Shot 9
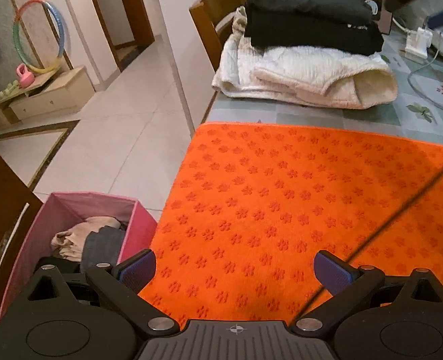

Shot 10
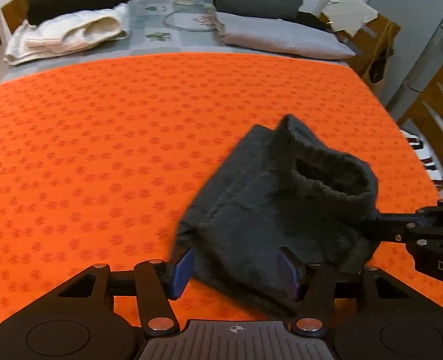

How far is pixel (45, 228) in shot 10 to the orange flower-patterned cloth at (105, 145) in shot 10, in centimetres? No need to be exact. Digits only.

12

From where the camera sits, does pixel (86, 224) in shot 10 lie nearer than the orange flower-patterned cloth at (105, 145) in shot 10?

yes

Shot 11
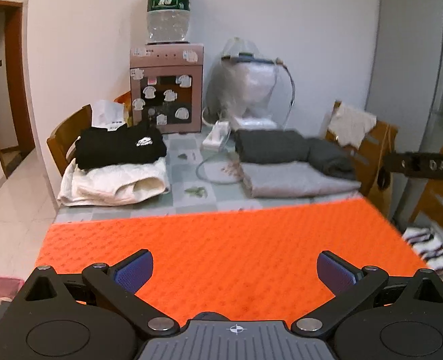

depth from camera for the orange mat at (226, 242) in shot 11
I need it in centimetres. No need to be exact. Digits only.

46

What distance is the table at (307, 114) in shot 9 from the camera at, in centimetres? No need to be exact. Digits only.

33

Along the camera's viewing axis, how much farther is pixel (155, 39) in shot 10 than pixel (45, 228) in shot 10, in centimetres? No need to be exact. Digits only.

23

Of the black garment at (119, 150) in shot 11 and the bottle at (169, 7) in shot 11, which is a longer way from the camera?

bottle

